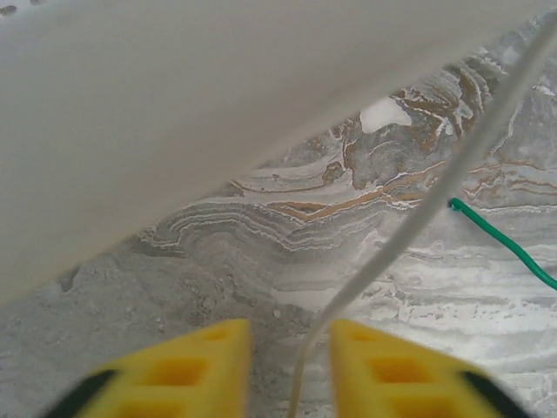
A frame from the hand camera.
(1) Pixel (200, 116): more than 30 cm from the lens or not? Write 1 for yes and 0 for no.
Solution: 0
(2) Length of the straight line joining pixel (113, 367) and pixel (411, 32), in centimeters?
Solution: 15.9 cm
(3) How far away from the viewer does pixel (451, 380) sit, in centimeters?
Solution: 6.1 cm
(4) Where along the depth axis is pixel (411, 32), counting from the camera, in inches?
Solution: 5.7 in
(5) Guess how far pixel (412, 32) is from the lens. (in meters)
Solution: 0.145 m
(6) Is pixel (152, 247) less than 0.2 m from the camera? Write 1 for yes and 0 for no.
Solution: 1
